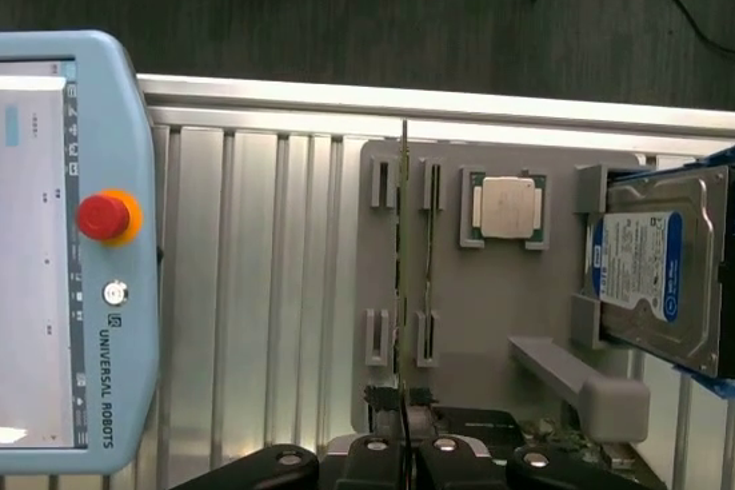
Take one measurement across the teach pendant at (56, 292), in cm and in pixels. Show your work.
Physical span ≈ 29.5 cm
Endpoints: (56, 31), (56, 474)
Span in pixels = 474 - 31 = 443 px
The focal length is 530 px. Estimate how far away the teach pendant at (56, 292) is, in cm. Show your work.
Depth = focal length · physical span / span in pixels = 530 · 29.5 / 443 = 35.3 cm
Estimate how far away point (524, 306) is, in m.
0.39
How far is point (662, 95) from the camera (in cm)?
127.5
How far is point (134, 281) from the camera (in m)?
0.34
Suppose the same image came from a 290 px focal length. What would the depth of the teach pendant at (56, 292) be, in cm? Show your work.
Depth = focal length · physical span / span in pixels = 290 · 29.5 / 443 = 19.3 cm
